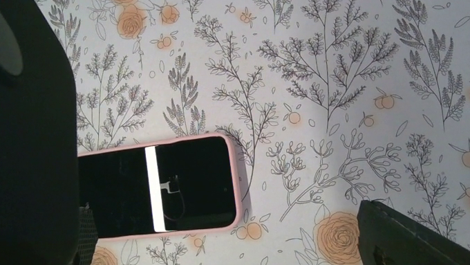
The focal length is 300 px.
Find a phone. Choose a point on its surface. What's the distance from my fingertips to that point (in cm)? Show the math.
Where the fingertips would meet: pixel (229, 221), depth ≈ 9.5 cm
Phone: pixel (160, 186), depth ≈ 23.7 cm
Forward = object depth − fingertip depth = 23.7 − 9.5 = 14.2 cm
Right of the fingertips ≈ -5.2 cm
Down from the fingertips ≈ 2.2 cm
Straight-line distance = √(forward² + right² + down²) = √(14.2² + (-5.2)² + 2.2²) = 15.3 cm
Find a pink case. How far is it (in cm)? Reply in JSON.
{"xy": [210, 134], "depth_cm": 23.5}
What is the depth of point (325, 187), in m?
0.22
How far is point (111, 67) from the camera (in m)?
0.28
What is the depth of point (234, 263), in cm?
23.0
